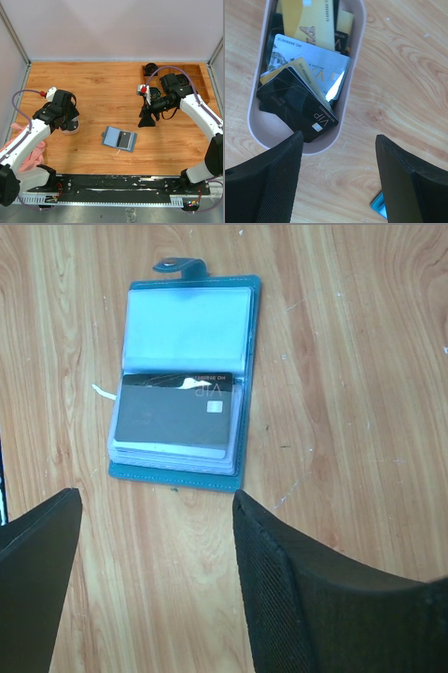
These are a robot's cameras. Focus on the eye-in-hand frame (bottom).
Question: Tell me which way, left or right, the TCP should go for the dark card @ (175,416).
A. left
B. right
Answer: B

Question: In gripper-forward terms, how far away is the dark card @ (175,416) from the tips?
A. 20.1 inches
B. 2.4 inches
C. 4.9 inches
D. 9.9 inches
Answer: C

